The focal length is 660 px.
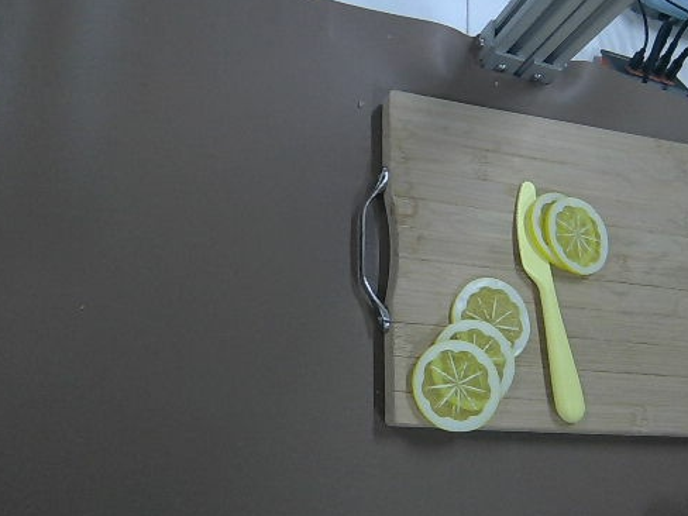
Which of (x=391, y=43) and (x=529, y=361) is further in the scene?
(x=391, y=43)

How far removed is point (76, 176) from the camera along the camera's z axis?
0.411 metres

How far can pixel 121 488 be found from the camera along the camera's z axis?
37.0 cm

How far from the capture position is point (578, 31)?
1.573 feet

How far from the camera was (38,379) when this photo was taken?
373 mm

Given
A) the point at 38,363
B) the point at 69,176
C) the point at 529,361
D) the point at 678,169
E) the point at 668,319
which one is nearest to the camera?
the point at 38,363

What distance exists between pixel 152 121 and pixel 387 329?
20.8 cm

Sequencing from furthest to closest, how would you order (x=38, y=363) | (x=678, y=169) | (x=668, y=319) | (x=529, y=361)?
1. (x=678, y=169)
2. (x=668, y=319)
3. (x=529, y=361)
4. (x=38, y=363)

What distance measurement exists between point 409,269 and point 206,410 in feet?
0.521

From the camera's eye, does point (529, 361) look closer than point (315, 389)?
No

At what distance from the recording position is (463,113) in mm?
494

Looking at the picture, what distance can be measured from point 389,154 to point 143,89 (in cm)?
17.5

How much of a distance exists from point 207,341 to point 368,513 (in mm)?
145

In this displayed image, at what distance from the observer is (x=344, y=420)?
418 millimetres

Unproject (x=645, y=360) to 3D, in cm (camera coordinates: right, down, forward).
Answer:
(21.8, 7.4, 47.8)

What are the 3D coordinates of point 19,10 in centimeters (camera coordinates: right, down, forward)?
(-21.6, -16.4, 43.0)

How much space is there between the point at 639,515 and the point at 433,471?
0.517 feet

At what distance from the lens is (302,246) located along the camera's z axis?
0.442 metres

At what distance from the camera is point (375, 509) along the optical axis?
1.340 feet

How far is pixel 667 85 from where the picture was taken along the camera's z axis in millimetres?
684

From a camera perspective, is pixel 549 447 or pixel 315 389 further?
pixel 549 447

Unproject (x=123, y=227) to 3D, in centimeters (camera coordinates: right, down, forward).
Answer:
(-13.8, -1.9, 41.1)

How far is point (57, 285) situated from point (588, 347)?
35.5cm
